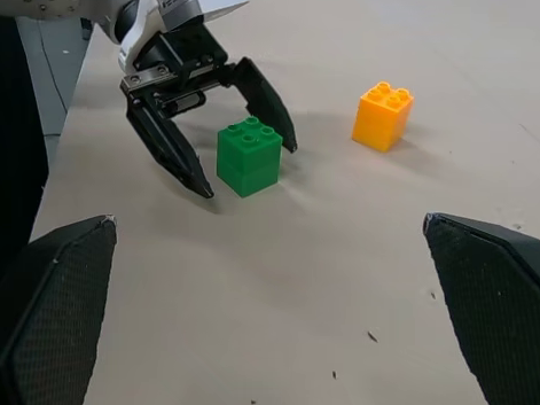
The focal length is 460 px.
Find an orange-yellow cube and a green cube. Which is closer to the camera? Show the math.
Orange-yellow cube: pixel (385, 106), depth ≈ 31.9 cm
Green cube: pixel (250, 146), depth ≈ 27.3 cm
Depths: 27.3 < 31.9
Answer: green cube
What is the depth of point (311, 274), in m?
0.24
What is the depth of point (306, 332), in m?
0.21
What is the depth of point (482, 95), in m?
0.41
